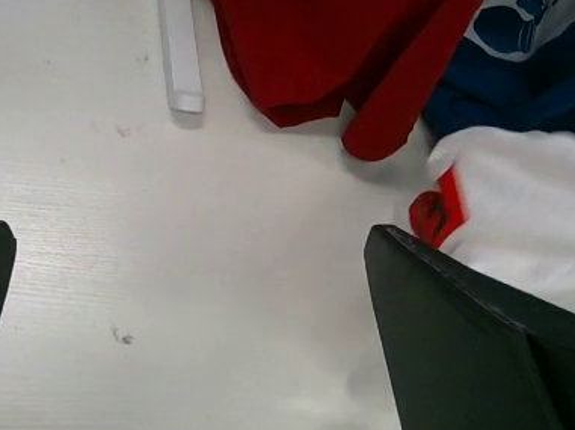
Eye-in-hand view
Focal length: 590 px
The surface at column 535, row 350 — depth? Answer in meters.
about 0.080 m

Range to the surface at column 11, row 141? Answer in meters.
about 0.487 m

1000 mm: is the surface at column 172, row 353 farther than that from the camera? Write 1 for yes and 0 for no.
0

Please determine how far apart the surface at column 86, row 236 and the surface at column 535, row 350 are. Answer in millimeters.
about 449 mm

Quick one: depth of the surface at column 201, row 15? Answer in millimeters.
about 612 mm

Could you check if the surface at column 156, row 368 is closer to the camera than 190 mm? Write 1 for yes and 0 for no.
0

